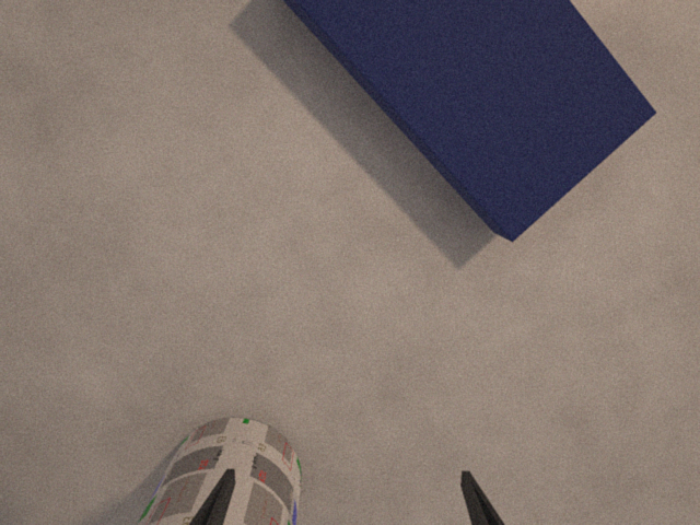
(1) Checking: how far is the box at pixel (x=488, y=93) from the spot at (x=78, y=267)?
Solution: 22.2 centimetres
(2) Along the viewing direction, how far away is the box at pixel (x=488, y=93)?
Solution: 20.8 centimetres
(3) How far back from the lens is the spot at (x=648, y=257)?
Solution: 25.7 centimetres
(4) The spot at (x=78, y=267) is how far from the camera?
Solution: 25.2 centimetres
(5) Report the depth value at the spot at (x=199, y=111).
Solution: 23.6 centimetres
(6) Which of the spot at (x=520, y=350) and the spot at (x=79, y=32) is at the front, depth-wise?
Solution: the spot at (x=79, y=32)
